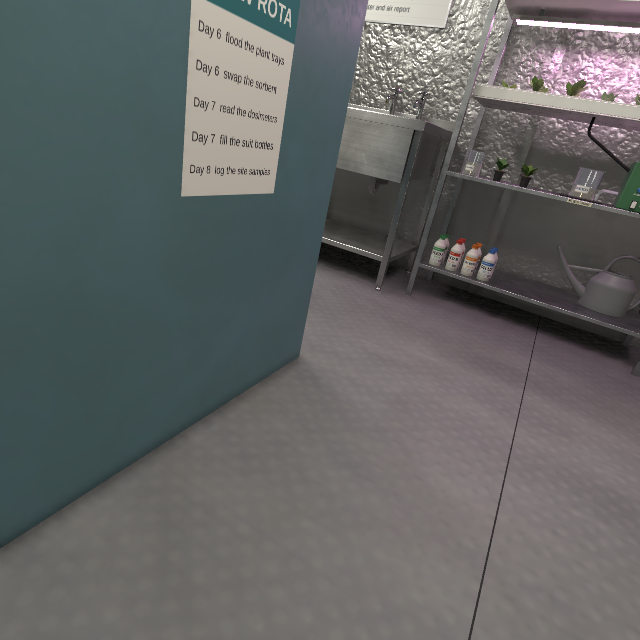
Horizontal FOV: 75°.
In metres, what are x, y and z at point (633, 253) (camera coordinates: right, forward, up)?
(1.697, 2.259, 0.360)

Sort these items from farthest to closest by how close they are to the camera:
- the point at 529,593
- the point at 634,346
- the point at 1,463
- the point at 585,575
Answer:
the point at 634,346, the point at 585,575, the point at 529,593, the point at 1,463

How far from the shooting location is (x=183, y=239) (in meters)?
0.84

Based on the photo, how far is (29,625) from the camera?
2.097 feet

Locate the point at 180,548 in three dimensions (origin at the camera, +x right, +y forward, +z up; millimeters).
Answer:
(-266, 795, -435)

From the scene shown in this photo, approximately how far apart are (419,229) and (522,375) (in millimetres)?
1284

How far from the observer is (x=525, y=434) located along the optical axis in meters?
1.36

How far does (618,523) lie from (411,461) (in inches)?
21.32

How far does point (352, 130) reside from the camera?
219.8 cm

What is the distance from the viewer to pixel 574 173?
2.29m

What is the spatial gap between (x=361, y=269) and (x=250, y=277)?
1720 millimetres

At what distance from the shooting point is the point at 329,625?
72.1 centimetres

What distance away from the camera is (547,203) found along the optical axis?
7.835ft

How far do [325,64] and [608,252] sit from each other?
2046 mm

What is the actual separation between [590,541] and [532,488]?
167 millimetres

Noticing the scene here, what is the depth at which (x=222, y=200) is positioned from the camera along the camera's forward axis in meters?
0.90

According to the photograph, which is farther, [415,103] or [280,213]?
[415,103]

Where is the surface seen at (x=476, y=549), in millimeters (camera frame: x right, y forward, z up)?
(345, 920, -506)

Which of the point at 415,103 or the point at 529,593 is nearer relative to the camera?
the point at 529,593

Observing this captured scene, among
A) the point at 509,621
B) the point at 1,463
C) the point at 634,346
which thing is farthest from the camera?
the point at 634,346

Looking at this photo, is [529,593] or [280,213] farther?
[280,213]

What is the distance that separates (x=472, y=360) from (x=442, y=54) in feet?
6.07

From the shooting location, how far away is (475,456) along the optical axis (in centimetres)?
121.2
